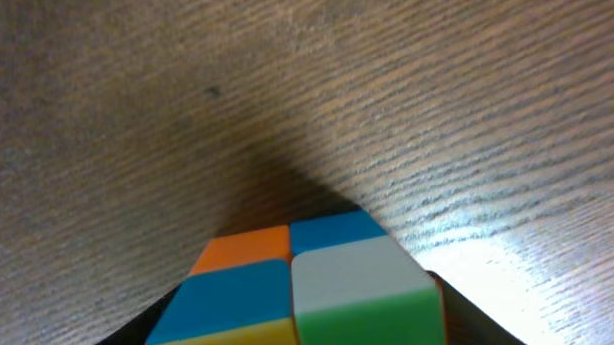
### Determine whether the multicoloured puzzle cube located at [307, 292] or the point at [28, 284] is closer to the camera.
The multicoloured puzzle cube located at [307, 292]

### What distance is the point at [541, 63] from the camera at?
About 3.9 inches

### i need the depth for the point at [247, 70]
About 3.7 inches

